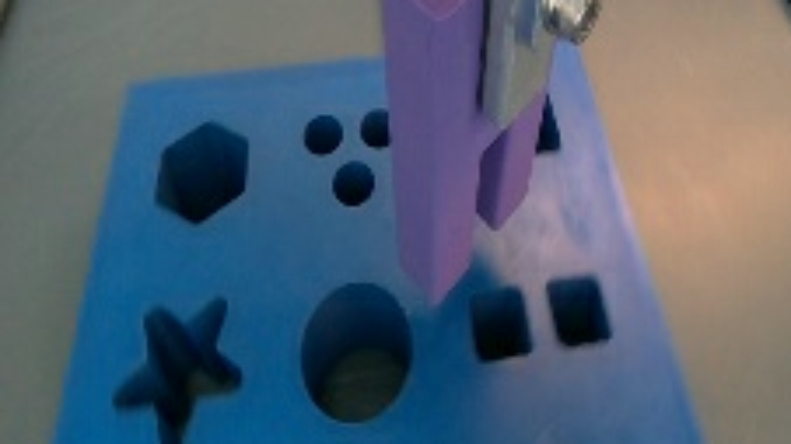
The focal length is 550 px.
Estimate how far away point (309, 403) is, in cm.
19.8
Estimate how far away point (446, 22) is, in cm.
11.8
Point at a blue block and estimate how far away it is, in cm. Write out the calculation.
Pixel: (246, 235)
Endpoints: (82, 328), (663, 328)
Size in pixels = 663 − 82 = 581 px
True size ≈ 22.6 cm
Distance = focal length × true size ÷ size in pixels = 550 × 22.6 ÷ 581 = 21.4 cm
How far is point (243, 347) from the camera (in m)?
0.207
